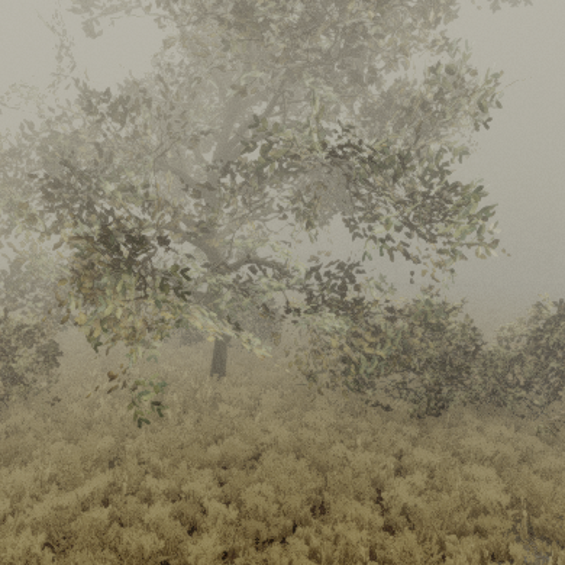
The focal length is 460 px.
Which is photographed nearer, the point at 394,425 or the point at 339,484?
the point at 339,484

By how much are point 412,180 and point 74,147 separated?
32.3 feet

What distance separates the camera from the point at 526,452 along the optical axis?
1157 cm

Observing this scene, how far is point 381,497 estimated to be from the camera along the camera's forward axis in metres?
9.19

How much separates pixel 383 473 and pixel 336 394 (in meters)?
4.72

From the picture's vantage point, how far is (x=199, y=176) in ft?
57.7

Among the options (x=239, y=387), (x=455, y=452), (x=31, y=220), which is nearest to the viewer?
(x=31, y=220)

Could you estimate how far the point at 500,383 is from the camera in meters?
13.4

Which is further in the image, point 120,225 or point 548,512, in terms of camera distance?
point 548,512

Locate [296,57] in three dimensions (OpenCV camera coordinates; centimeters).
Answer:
(26, -500, 1027)

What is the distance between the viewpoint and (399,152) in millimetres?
7900

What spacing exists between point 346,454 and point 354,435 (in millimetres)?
1159

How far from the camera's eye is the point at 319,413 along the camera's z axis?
11.8m

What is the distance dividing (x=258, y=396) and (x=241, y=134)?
7.60m

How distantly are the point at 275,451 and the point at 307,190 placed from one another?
5821 millimetres

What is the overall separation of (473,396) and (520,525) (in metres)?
4.54

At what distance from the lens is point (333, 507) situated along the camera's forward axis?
817 centimetres

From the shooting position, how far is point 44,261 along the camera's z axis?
12.6 metres

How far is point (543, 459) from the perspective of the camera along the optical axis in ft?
33.2

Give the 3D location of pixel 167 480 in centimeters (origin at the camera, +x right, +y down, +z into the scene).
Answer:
(-213, 360, 835)

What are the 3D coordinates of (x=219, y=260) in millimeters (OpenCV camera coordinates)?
(-1980, -683, 14012)

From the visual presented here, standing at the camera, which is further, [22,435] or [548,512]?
[22,435]

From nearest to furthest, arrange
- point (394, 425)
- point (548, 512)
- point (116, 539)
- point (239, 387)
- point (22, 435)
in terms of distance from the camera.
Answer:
point (116, 539)
point (548, 512)
point (22, 435)
point (394, 425)
point (239, 387)
